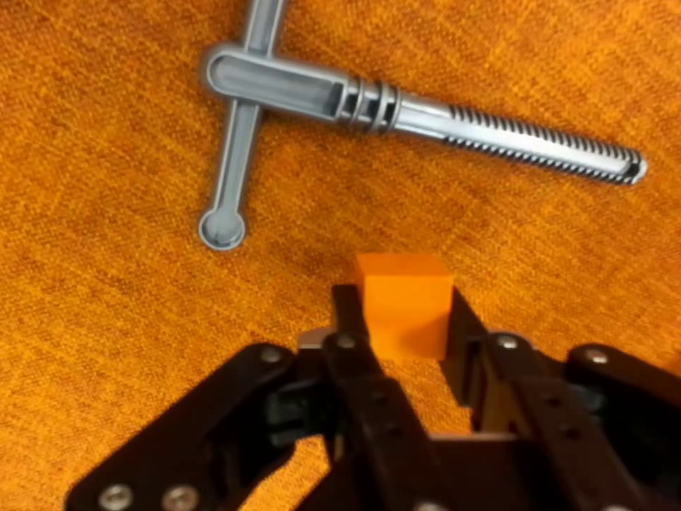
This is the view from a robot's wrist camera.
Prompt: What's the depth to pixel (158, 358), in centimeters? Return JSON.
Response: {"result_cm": 19}

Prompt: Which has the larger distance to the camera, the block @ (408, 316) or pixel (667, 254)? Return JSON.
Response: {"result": "pixel (667, 254)"}

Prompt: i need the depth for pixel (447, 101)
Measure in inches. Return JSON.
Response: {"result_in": 7}

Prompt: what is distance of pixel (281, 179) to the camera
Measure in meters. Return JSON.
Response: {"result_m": 0.17}

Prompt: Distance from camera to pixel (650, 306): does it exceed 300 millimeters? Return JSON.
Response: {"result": false}

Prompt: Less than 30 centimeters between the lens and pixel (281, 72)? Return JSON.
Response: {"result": true}

